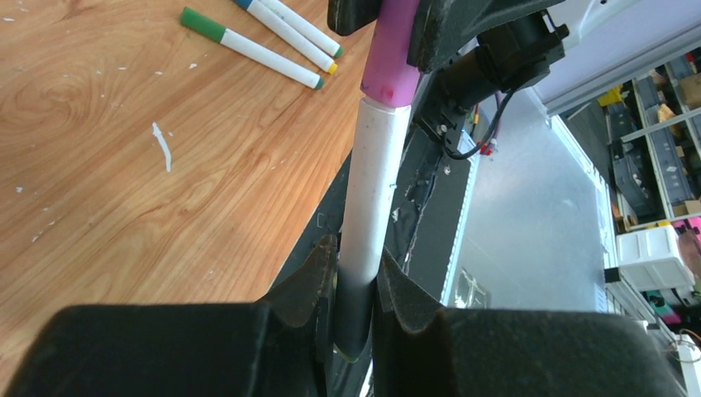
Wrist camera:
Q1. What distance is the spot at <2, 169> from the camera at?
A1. roughly 17.3cm

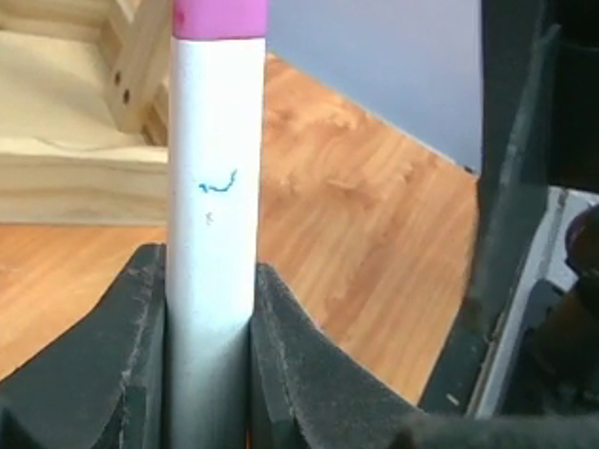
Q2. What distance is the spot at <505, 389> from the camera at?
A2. roughly 55.4cm

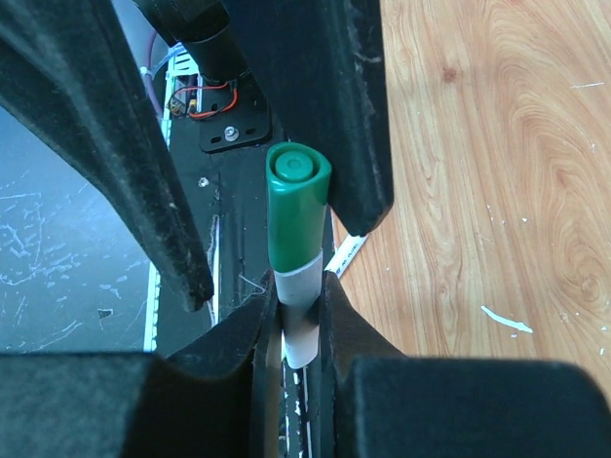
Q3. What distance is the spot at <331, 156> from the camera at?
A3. roughly 7.9cm

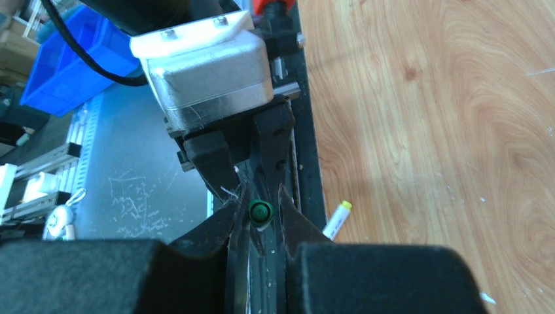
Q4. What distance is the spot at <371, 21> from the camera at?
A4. roughly 33.0cm

